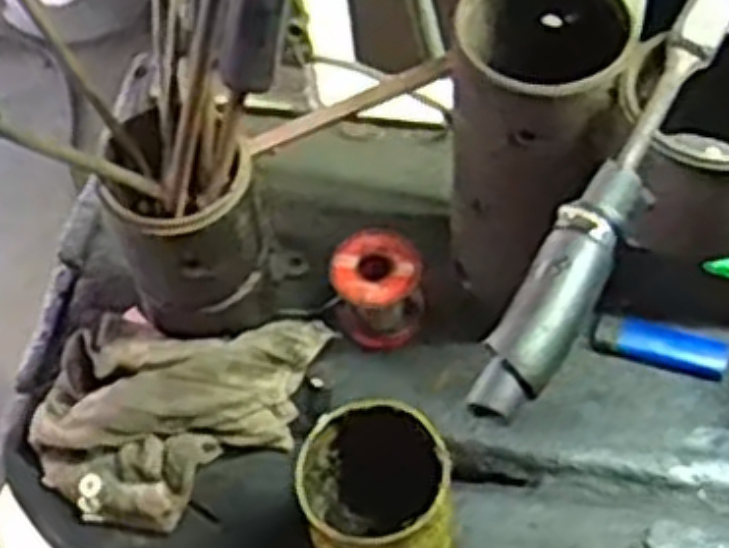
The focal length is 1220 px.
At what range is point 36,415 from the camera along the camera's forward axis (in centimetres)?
74.1

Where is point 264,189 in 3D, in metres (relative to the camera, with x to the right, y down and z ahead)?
(-0.069, -0.059, 0.842)

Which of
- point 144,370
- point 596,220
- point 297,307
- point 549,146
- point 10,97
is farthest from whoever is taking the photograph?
point 10,97

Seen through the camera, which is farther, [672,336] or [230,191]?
[672,336]

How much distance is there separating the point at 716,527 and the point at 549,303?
26.8 cm

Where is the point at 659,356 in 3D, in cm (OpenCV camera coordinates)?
(18.1, 5.1, 74.5)

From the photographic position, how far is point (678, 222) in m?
0.577

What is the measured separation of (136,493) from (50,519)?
0.061m

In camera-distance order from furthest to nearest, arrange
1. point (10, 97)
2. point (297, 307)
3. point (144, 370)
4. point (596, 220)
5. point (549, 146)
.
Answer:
point (10, 97), point (297, 307), point (144, 370), point (549, 146), point (596, 220)

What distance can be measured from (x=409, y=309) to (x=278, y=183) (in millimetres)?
141

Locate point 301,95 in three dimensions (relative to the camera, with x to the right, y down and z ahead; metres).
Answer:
(-0.045, -0.127, 0.862)

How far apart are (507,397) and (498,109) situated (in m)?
0.176

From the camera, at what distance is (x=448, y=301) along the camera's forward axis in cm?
77.0

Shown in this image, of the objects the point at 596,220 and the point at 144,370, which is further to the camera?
the point at 144,370

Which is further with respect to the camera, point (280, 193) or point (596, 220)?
point (280, 193)

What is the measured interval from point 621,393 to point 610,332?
4.0cm

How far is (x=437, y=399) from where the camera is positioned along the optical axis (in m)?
0.746

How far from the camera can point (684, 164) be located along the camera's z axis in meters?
0.548

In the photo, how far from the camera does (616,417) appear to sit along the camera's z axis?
0.731 metres

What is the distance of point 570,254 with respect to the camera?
1.657 feet

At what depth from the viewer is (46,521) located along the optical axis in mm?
718

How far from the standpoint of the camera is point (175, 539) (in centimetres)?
71.3

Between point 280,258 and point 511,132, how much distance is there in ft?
0.793
